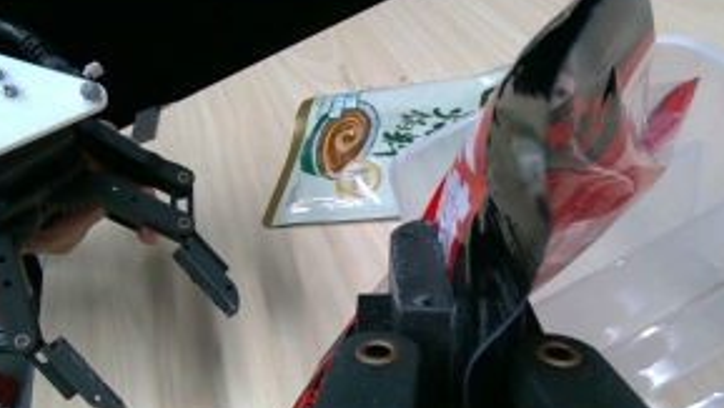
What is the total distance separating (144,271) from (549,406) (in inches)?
13.12

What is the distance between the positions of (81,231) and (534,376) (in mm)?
254

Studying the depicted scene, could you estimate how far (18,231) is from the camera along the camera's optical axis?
0.737 ft

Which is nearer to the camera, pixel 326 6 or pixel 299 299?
pixel 299 299

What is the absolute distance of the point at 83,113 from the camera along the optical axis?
0.195 m

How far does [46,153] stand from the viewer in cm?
22.5

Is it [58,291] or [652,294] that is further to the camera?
[58,291]

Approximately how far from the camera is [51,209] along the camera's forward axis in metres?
0.235

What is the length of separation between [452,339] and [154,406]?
252mm

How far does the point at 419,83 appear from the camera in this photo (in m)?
0.386

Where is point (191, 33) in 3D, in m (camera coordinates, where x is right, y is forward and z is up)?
(-0.215, 0.707, 0.216)

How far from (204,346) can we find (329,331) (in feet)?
0.238

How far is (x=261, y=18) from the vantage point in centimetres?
71.6

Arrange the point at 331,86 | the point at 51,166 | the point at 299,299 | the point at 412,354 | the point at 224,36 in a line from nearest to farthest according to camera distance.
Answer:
the point at 412,354
the point at 51,166
the point at 299,299
the point at 331,86
the point at 224,36

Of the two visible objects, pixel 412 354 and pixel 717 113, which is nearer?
pixel 412 354

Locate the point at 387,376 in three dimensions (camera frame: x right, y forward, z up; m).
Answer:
(0.003, 0.065, -0.021)

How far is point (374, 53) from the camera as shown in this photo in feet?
1.432

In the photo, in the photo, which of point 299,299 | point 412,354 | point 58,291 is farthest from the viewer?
point 58,291

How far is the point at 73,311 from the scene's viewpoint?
0.346 m

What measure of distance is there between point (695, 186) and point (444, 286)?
0.645ft

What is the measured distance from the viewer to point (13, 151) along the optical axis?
0.218 m

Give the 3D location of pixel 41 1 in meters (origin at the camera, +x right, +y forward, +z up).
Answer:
(-0.371, 0.651, 0.235)

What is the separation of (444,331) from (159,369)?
0.261 metres
